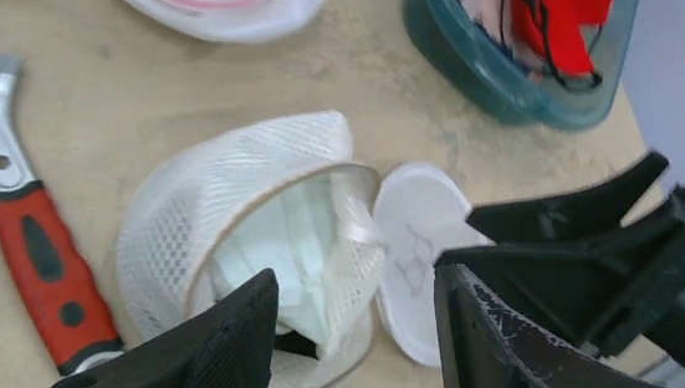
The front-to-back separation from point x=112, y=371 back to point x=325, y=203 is ten inches.
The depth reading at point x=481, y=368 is four inches.
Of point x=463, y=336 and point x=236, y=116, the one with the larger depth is point x=236, y=116.
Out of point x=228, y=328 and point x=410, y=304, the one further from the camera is point x=410, y=304.
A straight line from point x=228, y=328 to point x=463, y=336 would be two inches long.
